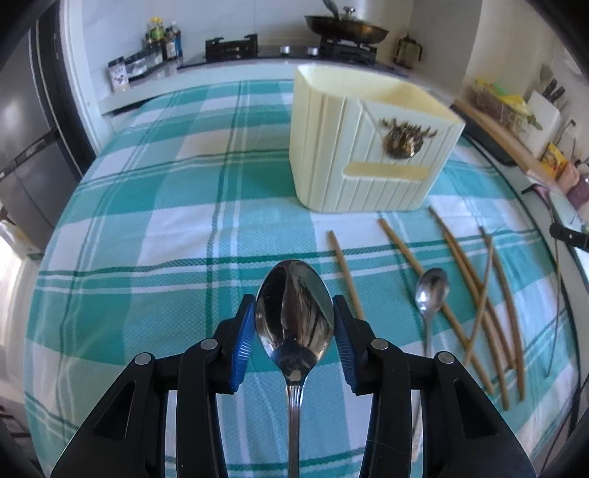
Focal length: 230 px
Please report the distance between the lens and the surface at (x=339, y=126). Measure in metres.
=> about 0.151m
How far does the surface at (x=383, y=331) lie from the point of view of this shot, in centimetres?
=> about 16.6cm
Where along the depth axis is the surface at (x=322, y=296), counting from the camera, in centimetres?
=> about 10.9cm
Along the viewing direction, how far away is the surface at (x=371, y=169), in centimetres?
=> about 18.8cm
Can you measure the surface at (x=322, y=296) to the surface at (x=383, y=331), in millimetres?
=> about 94mm
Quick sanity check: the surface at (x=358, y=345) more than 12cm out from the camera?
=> no
